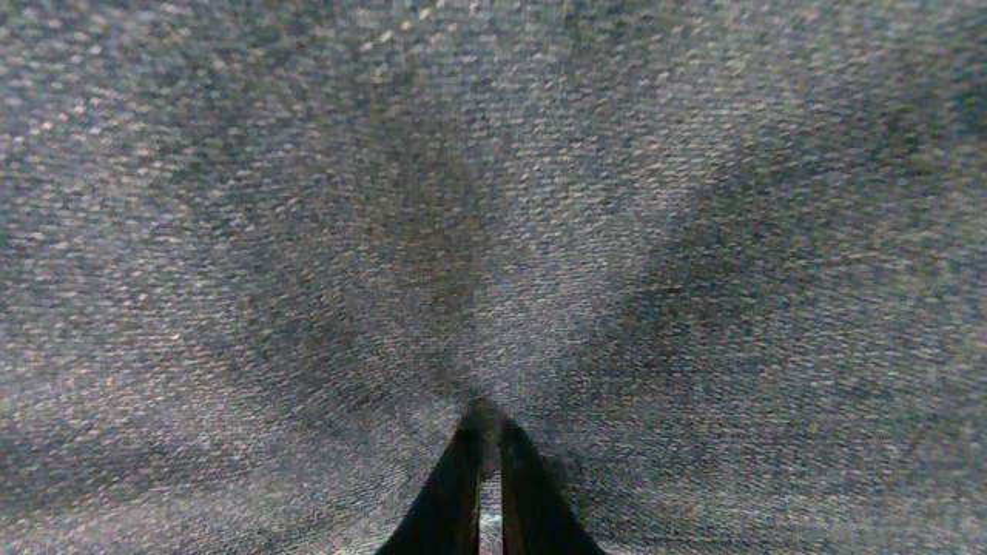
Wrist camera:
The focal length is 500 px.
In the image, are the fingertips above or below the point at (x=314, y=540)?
above

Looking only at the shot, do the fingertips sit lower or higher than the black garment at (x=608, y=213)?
lower

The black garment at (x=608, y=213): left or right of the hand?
right

